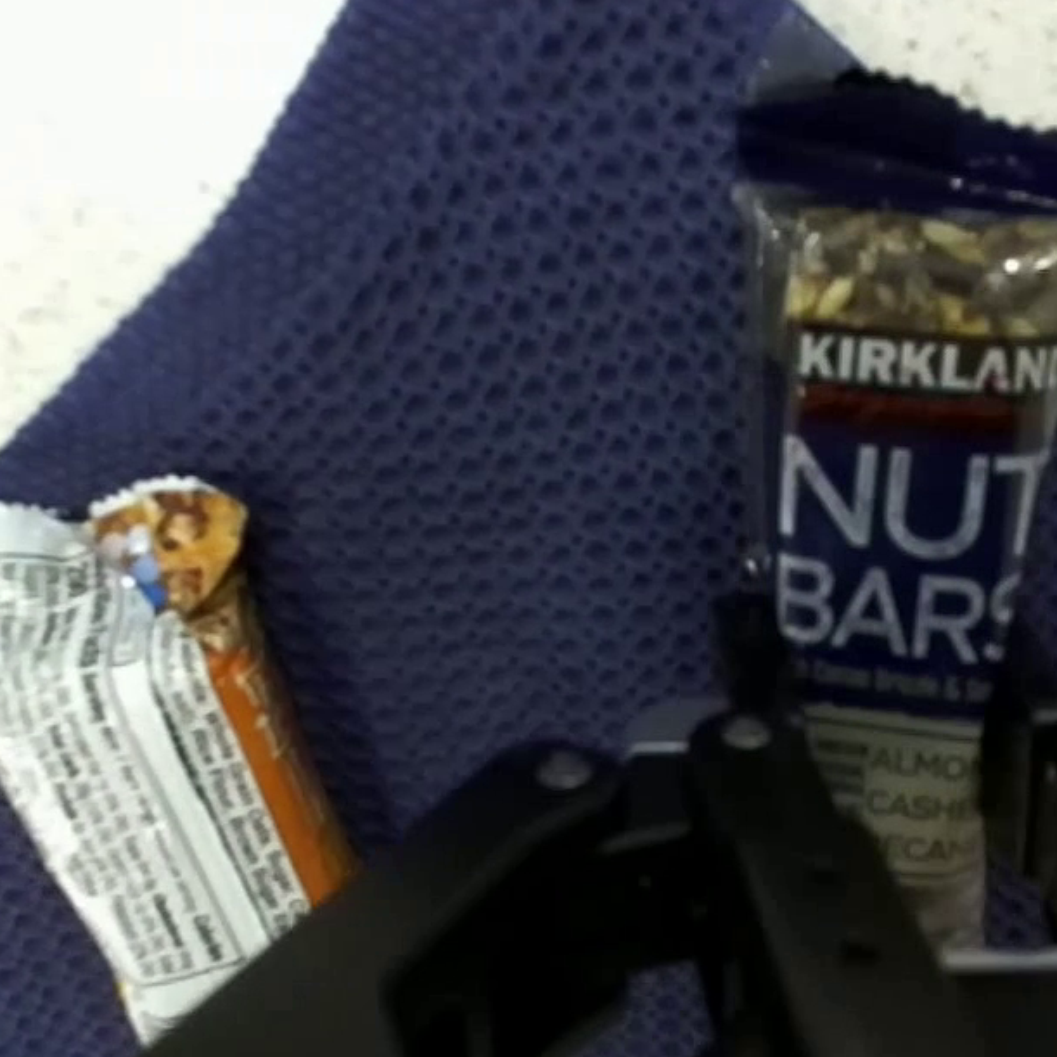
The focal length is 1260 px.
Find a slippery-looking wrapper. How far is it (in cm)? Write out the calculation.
Location: (90, 616)
Edge pixels: (6, 792), (266, 655)
Span in pixels = √((266 − 6)² + (792 − 655)²) = 294 px
Physical span ≈ 4.2 cm
Distance = focal length × physical span / span in pixels = 1260 × 4.2 / 294 = 18.0 cm
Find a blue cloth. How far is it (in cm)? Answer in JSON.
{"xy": [421, 357], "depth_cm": 18.3}
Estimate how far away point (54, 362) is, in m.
0.186
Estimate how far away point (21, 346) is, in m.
0.185
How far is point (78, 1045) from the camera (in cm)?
22.9
